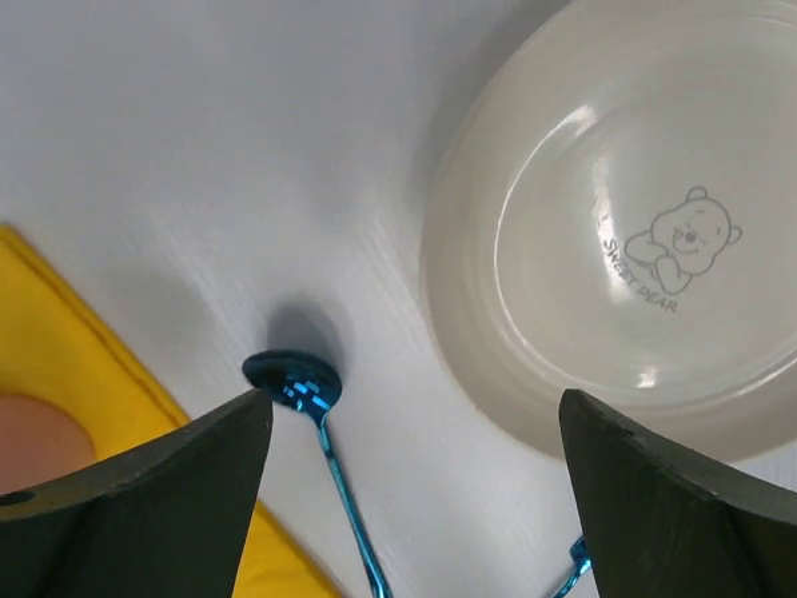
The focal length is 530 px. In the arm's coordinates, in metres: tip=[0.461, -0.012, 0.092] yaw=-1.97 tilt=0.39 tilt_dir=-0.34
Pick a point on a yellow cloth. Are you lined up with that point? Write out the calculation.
Yellow cloth: at (63, 359)
Spot straight below the gripper: (419, 309)
Gap right in the picture: about -0.159 m
Gap up in the picture: about -0.038 m
Picture right, in the arm's axes = (cos(yaw), sin(yaw)) = (cos(-1.97), sin(-1.97)) = (-0.389, -0.921)
Picture up, in the arm's axes = (-sin(yaw), cos(yaw)) = (0.921, -0.389)
Move = gap right * picture right + gap up * picture up = -0.159 * (-0.389, -0.921) + (-0.038) * (0.921, -0.389) = (0.027, 0.161) m
New position = tip + move = (0.461, -0.012) + (0.027, 0.161) = (0.488, 0.149) m
Length of the move = sqrt(0.027^2 + 0.161^2) = 0.163 m
Lined up (within 0.02 m)? 0.163 >= 0.02, so no
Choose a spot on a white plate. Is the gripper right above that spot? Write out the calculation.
White plate: at (638, 232)
Spot straight below the gripper: (419, 309)
Gap right in the picture: about 0.083 m
Gap up in the picture: about 0.027 m
Picture right, in the arm's axes = (cos(yaw), sin(yaw)) = (cos(-1.97), sin(-1.97)) = (-0.389, -0.921)
Picture up, in the arm's axes = (-sin(yaw), cos(yaw)) = (0.921, -0.389)
Move = gap right * picture right + gap up * picture up = 0.083 * (-0.389, -0.921) + 0.027 * (0.921, -0.389) = (-0.007, -0.087) m
New position = tip + move = (0.461, -0.012) + (-0.007, -0.087) = (0.454, -0.099) m
Length of the move = sqrt((-0.007)^2 + (-0.087)^2) = 0.087 m
Lined up (within 0.02 m)? 0.087 >= 0.02, so no
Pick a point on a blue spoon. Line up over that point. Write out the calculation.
Blue spoon: at (303, 383)
Spot straight below the gripper: (419, 309)
Gap right in the picture: about -0.047 m
Gap up in the picture: about -0.034 m
Picture right, in the arm's axes = (cos(yaw), sin(yaw)) = (cos(-1.97), sin(-1.97)) = (-0.389, -0.921)
Picture up, in the arm's axes = (-sin(yaw), cos(yaw)) = (0.921, -0.389)
Move = gap right * picture right + gap up * picture up = -0.047 * (-0.389, -0.921) + (-0.034) * (0.921, -0.389) = (-0.013, 0.057) m
New position = tip + move = (0.461, -0.012) + (-0.013, 0.057) = (0.448, 0.045) m
Length of the move = sqrt((-0.013)^2 + 0.057^2) = 0.058 m
Lined up before the move (within 0.02 m)? 0.058 >= 0.02, so no
